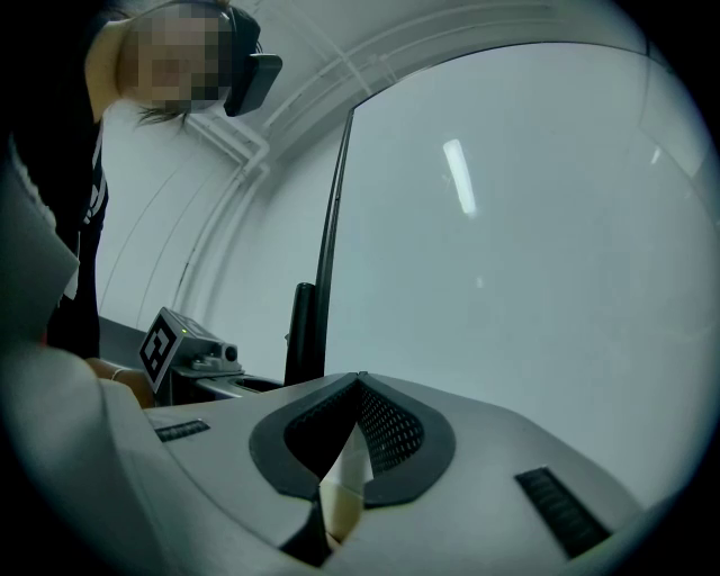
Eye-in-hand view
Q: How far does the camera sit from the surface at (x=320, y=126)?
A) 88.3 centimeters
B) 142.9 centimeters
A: B) 142.9 centimeters
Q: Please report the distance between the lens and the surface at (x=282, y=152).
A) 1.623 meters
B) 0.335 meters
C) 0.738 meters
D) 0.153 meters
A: A) 1.623 meters
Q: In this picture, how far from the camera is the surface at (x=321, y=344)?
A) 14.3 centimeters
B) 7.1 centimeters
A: A) 14.3 centimeters
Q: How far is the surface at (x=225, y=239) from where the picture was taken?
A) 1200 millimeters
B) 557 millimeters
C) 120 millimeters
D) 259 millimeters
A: A) 1200 millimeters
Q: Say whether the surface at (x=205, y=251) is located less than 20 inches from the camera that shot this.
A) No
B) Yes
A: A) No
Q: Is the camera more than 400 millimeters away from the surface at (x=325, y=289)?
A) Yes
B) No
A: B) No
